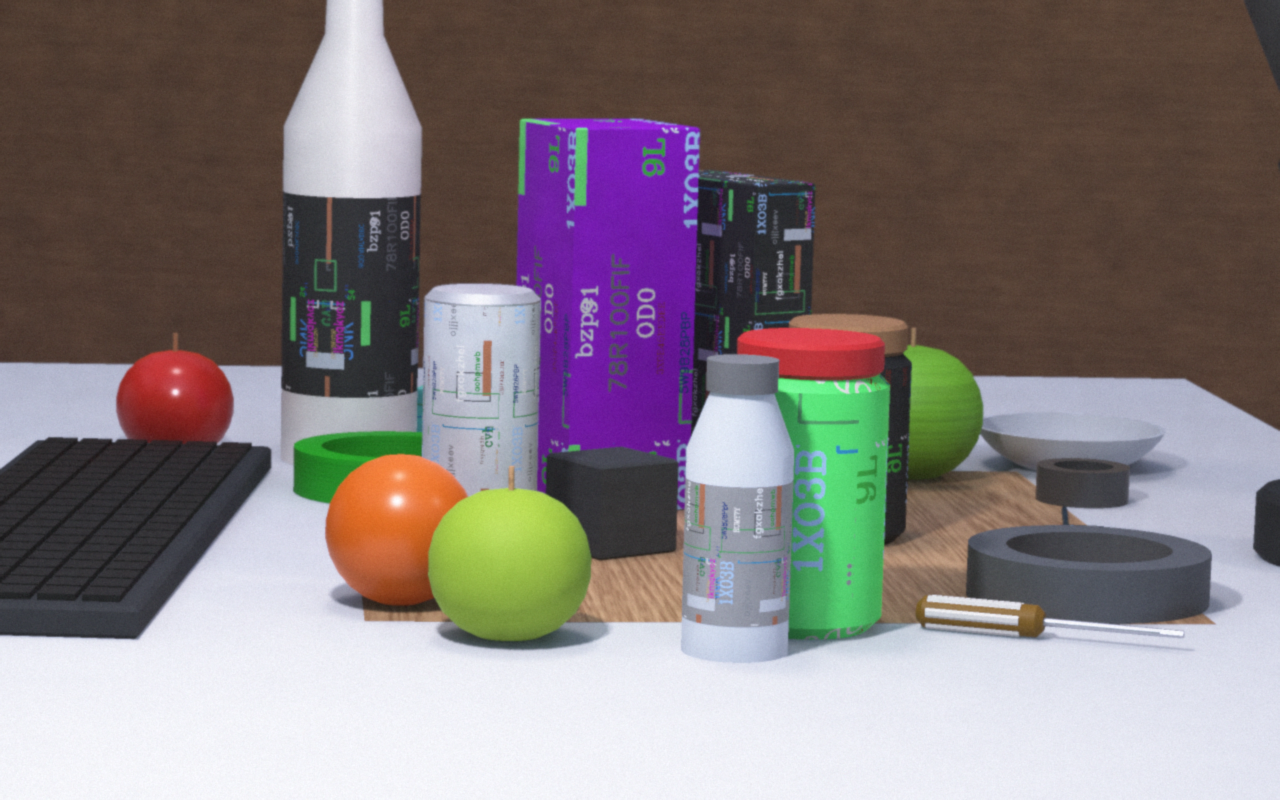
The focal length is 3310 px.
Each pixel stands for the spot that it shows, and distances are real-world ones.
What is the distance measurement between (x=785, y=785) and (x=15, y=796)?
269 mm

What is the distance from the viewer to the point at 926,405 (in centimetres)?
179.7

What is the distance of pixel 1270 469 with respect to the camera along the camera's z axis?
6.259ft

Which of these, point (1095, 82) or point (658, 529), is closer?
point (658, 529)

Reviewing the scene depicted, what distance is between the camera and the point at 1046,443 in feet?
6.047

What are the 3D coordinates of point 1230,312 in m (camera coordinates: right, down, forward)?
(0.770, -0.114, 4.318)

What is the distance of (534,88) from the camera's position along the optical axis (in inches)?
176.29

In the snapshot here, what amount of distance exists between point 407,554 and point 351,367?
1.294 ft

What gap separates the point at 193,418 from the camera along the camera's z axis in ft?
5.953

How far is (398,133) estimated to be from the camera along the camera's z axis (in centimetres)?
180.6

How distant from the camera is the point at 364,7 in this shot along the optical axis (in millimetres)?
1809

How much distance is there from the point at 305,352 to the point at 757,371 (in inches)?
20.20

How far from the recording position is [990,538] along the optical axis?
1533 mm

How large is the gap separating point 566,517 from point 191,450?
1.426ft

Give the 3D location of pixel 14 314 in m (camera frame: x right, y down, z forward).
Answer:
(-0.885, -0.121, 4.683)

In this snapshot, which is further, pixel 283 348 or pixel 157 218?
pixel 157 218

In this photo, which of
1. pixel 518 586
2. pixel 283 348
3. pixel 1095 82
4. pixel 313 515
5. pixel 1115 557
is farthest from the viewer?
pixel 1095 82
